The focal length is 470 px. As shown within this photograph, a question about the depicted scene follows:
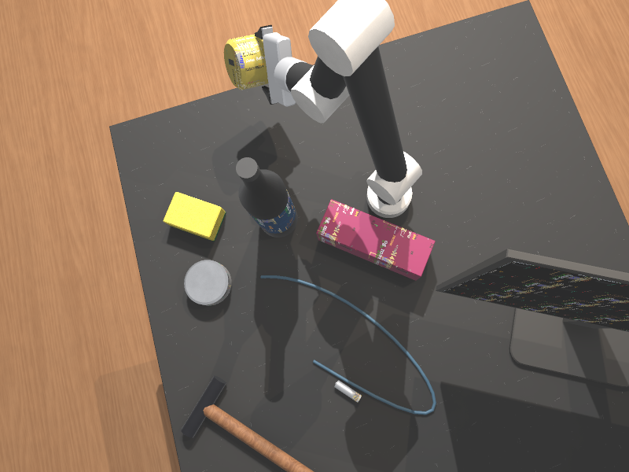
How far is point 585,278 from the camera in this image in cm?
42.2

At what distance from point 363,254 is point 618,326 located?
403mm

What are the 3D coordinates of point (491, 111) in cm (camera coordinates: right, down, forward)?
(35.6, -25.1, 95.6)

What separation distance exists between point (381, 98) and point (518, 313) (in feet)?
1.65

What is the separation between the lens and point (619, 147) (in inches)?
70.59

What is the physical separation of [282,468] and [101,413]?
118.3 cm

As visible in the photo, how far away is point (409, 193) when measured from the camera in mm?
899

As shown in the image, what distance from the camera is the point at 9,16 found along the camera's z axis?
2.11m

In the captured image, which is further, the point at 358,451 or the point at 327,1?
the point at 327,1

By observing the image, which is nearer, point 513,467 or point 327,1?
point 513,467

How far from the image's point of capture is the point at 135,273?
1.83m

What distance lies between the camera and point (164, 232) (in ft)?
3.13

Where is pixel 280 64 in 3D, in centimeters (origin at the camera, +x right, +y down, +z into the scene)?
(-5.3, -26.3, 73.0)

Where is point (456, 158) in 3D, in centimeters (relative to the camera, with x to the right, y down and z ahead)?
(28.2, -15.4, 94.2)

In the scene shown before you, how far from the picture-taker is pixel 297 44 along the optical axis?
1.98m

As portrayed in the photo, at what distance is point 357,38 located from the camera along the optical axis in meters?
0.49

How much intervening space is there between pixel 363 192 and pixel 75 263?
1396 mm

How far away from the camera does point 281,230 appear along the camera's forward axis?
0.88m

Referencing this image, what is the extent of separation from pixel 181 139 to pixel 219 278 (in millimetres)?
314

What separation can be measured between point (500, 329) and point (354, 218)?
337 mm
